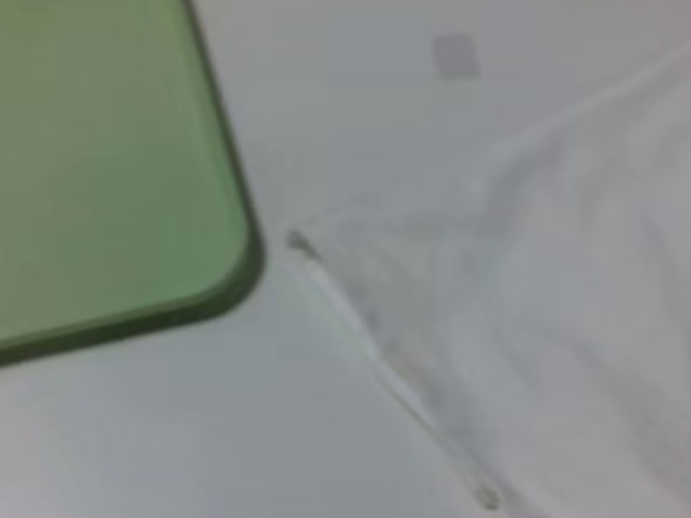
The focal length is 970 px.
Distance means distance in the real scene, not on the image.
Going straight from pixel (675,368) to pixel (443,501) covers 10.9 cm.
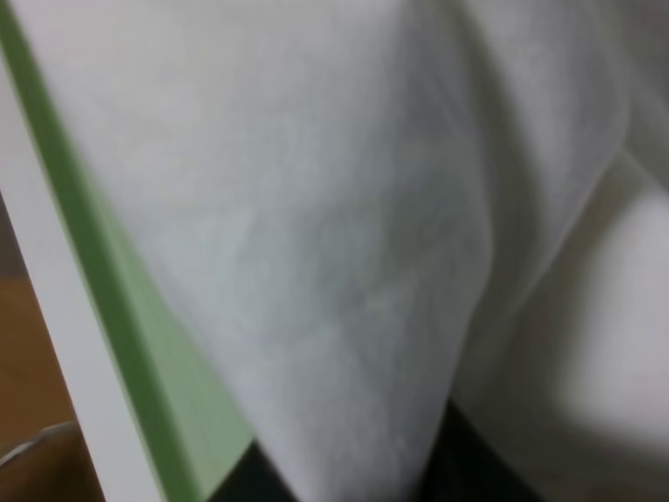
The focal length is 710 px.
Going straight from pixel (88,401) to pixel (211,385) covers 6.2 cm.
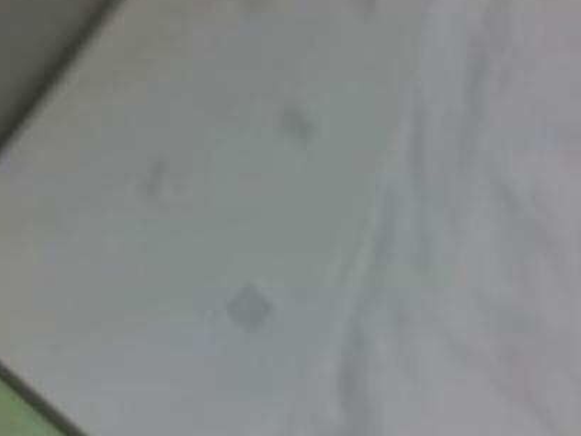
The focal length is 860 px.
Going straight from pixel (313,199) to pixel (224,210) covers 5.4 cm.
